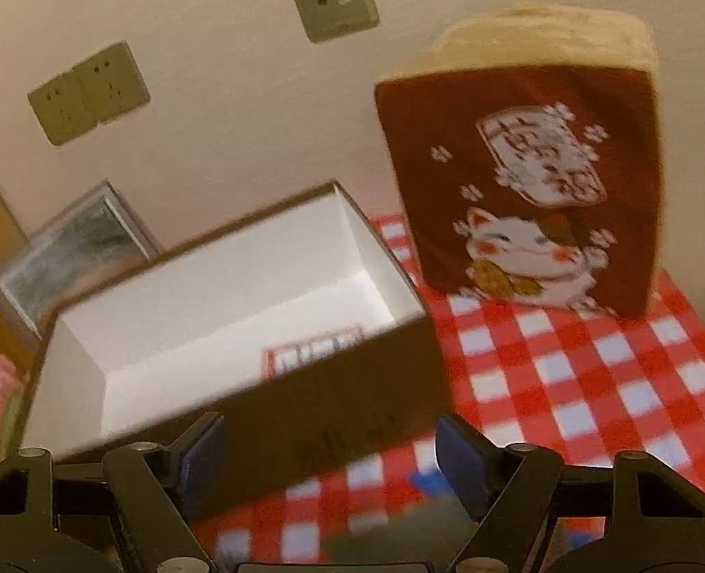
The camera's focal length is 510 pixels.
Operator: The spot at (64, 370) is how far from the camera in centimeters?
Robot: about 46.4 cm
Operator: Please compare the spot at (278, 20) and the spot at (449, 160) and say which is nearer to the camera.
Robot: the spot at (449, 160)
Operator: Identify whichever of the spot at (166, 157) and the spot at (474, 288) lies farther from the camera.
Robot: the spot at (166, 157)
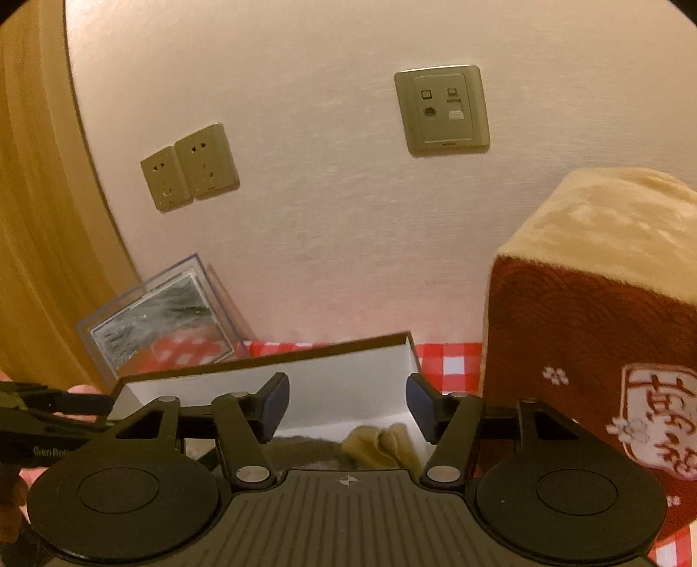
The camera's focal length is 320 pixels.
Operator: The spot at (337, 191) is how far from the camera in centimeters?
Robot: about 35.6 cm
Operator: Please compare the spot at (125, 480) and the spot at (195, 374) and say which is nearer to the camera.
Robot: the spot at (125, 480)
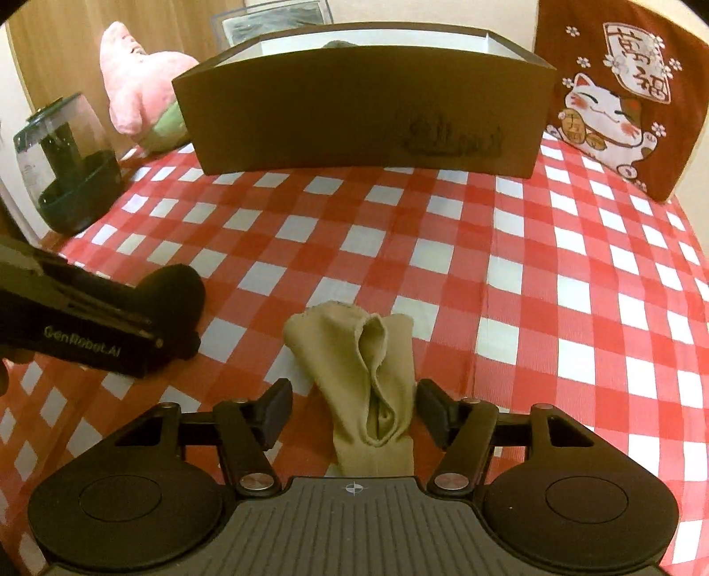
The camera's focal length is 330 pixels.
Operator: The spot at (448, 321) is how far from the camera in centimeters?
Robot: about 19.4 cm
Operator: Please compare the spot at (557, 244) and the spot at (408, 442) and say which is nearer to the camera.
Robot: the spot at (408, 442)
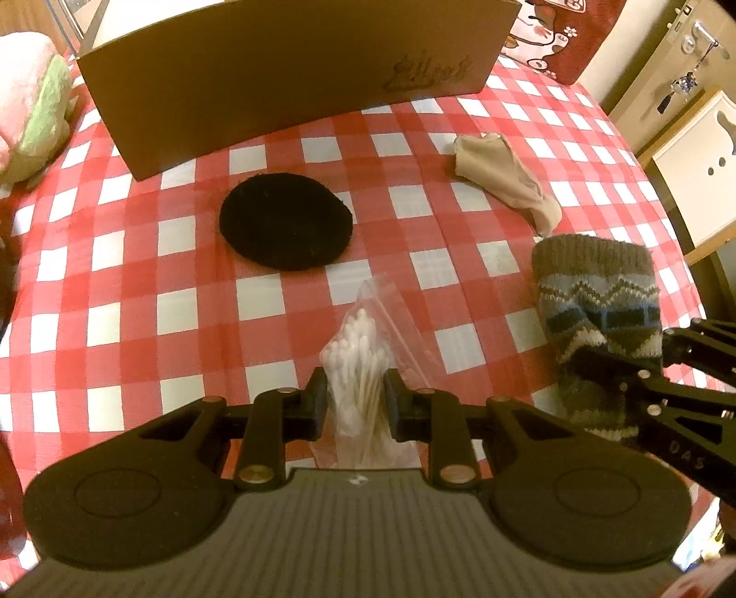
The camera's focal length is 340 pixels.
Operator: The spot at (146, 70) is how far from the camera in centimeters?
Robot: about 14.1 cm
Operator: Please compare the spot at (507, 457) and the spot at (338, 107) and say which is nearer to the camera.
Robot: the spot at (507, 457)
